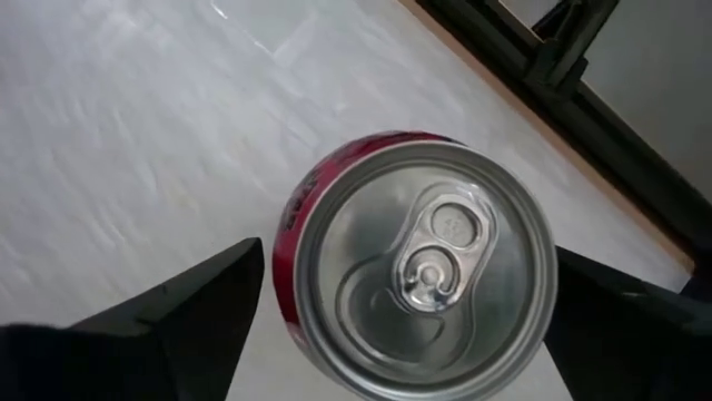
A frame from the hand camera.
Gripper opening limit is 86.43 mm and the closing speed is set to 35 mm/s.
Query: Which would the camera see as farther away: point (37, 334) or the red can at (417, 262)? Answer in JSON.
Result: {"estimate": "red can at (417, 262)"}
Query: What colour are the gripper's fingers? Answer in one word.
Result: Black
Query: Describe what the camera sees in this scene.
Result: A drink can with a pull tab is seen from above, with dark gripper fingers on either side of it. Behind it is a pale, slightly wrinkled or streaky surface. A dark frame or rail runs across the upper right corner.
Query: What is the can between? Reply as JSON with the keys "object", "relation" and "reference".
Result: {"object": "can", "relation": "between", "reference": "gripper fingers"}
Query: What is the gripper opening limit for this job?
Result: The gripper opening limit is 86.43 mm.
